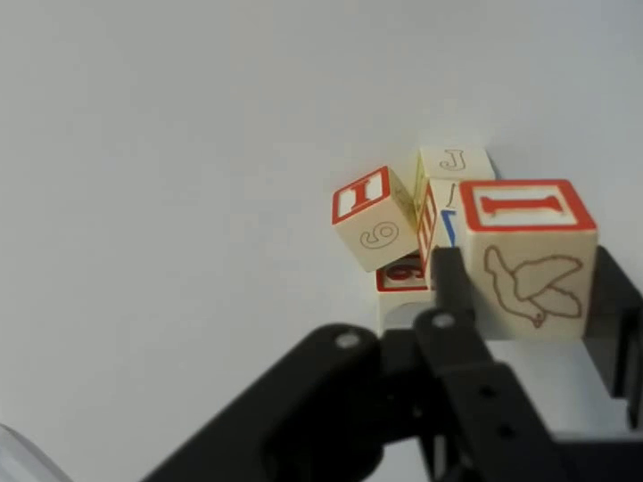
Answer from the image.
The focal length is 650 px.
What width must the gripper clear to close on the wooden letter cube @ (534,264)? approx. 3.1 cm
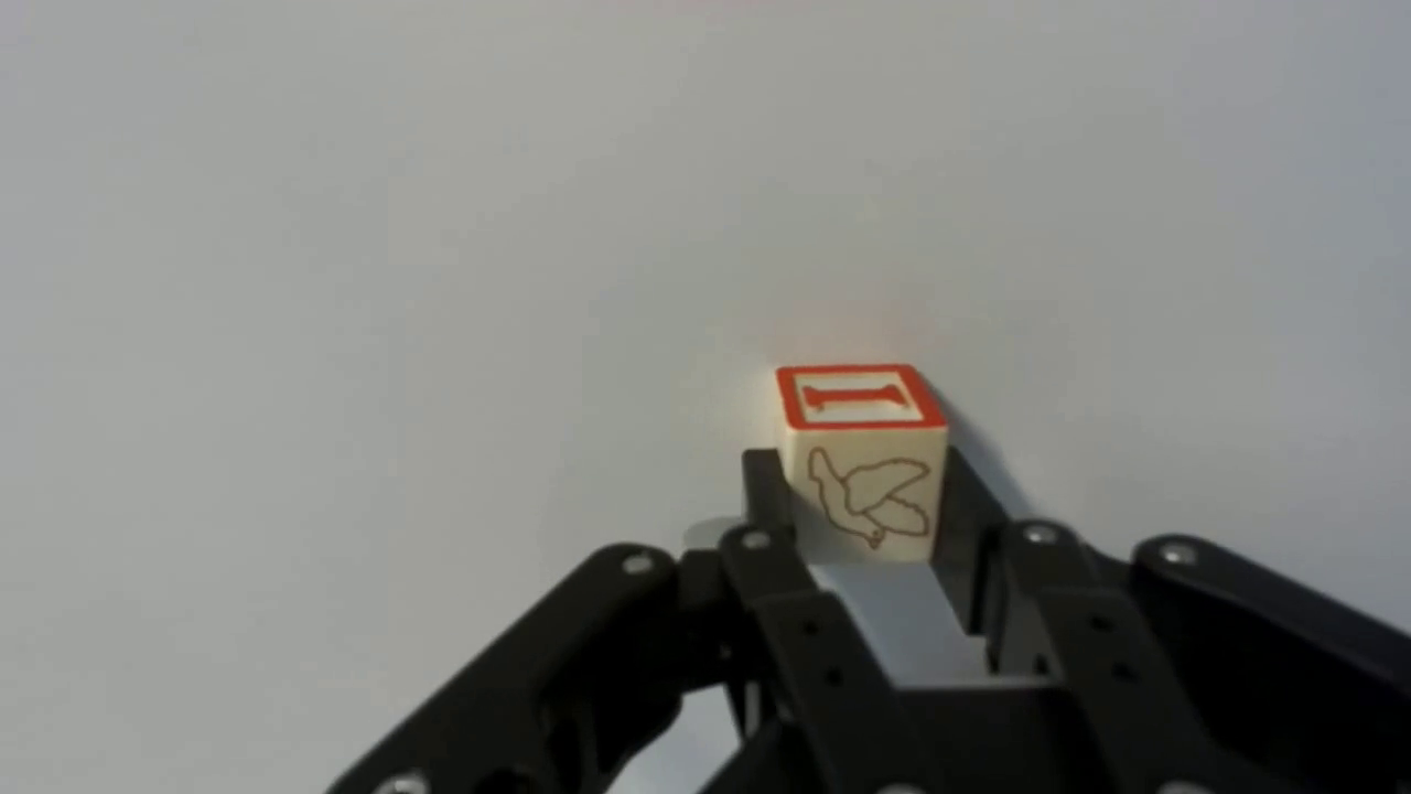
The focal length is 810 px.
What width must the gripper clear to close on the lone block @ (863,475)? approx. 3.0 cm
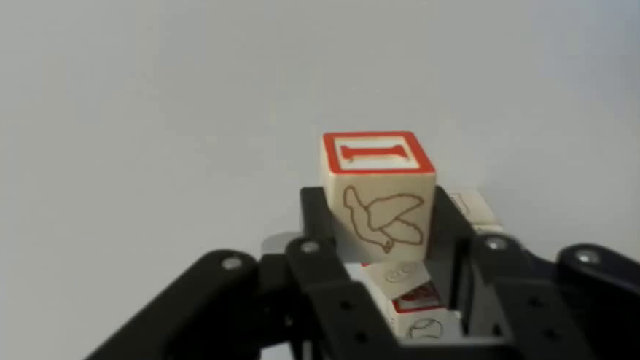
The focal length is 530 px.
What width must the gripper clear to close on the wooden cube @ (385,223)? approx. 2.9 cm
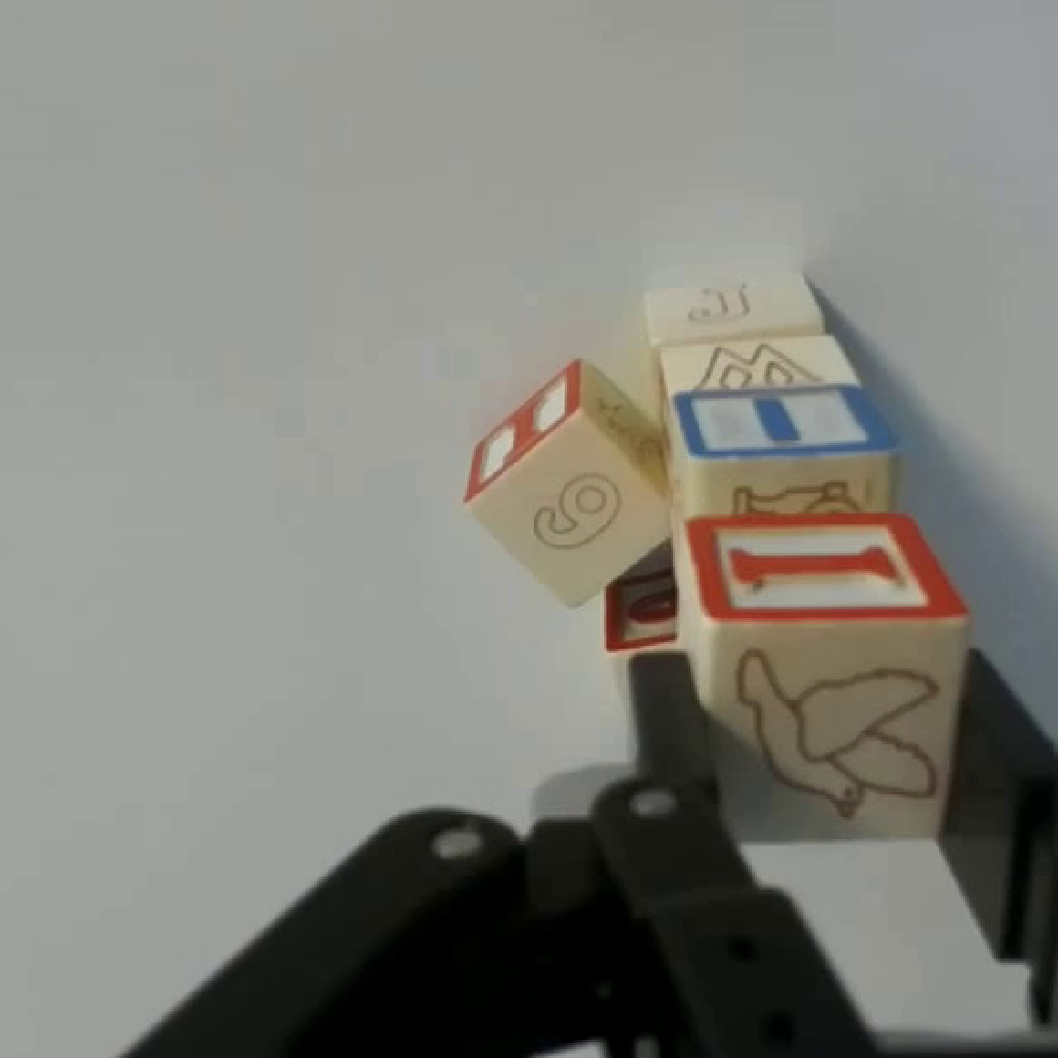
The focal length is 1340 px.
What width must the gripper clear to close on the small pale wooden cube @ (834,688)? approx. 3.1 cm
